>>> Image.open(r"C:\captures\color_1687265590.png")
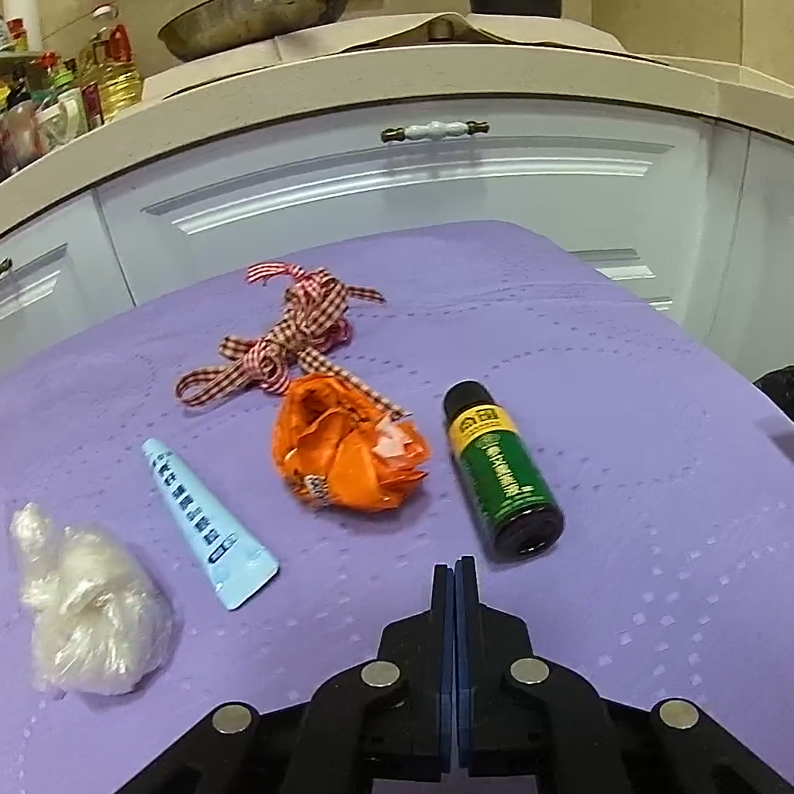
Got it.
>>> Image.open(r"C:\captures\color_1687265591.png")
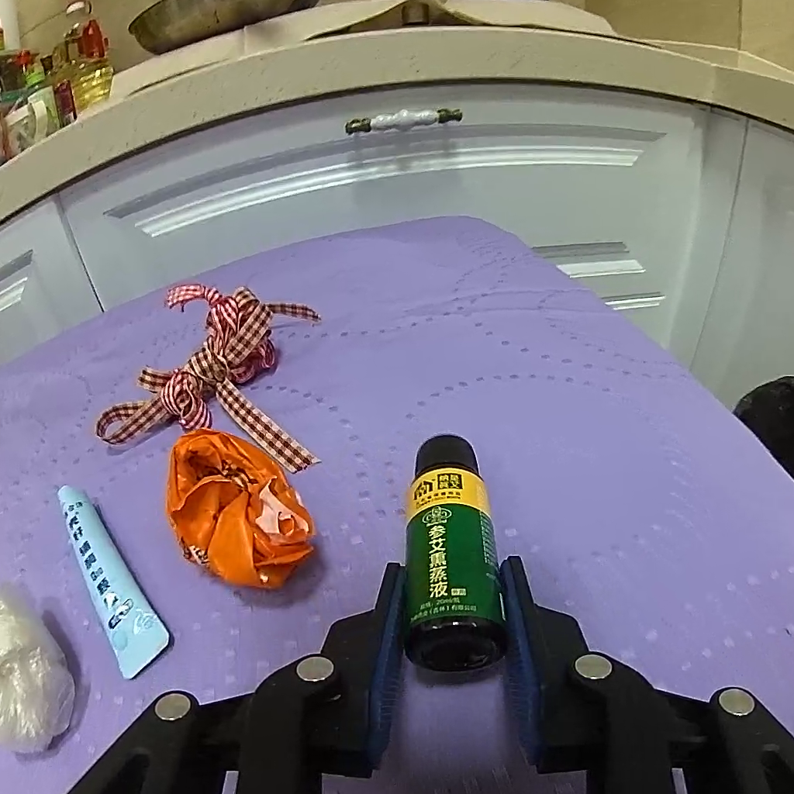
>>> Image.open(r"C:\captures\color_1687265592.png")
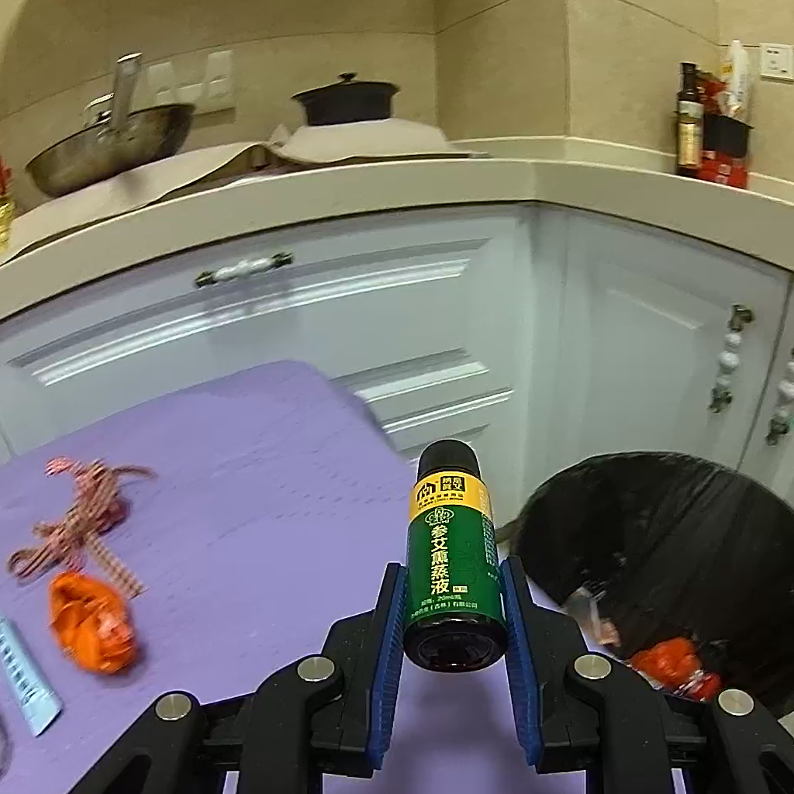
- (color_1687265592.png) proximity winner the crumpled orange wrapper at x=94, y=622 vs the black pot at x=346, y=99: The crumpled orange wrapper.
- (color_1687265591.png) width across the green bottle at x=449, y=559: 2.2 cm.
